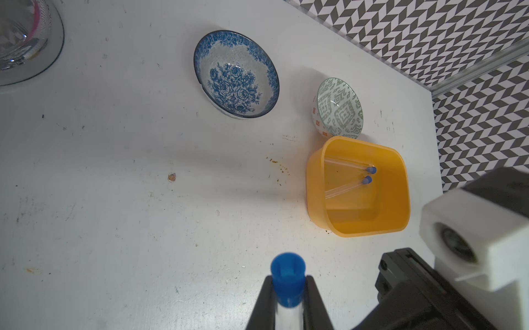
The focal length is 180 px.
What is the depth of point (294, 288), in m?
0.08
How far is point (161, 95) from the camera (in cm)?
26.6
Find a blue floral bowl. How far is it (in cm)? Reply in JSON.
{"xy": [235, 72], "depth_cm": 30.4}
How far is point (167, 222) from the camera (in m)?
0.25
